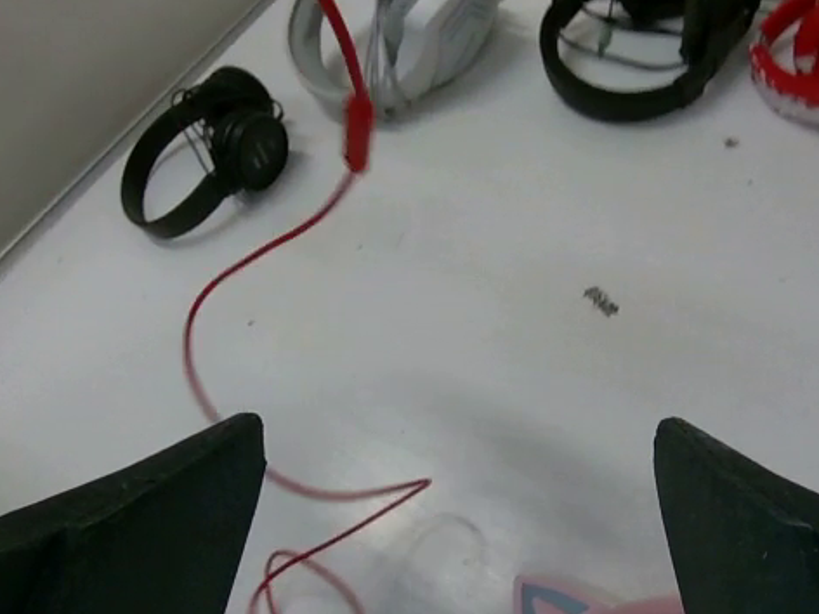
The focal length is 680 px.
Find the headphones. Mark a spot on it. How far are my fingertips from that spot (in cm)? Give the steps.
Where the fingertips would meet: pixel (455, 433), depth: about 14.9 cm
Headphones: pixel (229, 103), depth: about 61.4 cm
Forward = object depth - fingertip depth = 61.4 - 14.9 = 46.5 cm
Right of the fingertips: about -22.3 cm
Down from the fingertips: about -23.9 cm
Distance = sqrt(forward^2 + right^2 + down^2) = sqrt(46.5^2 + (-22.3)^2 + (-23.9)^2) = 56.8 cm
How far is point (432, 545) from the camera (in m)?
0.407
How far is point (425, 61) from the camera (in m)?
0.576
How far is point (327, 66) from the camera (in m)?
0.683
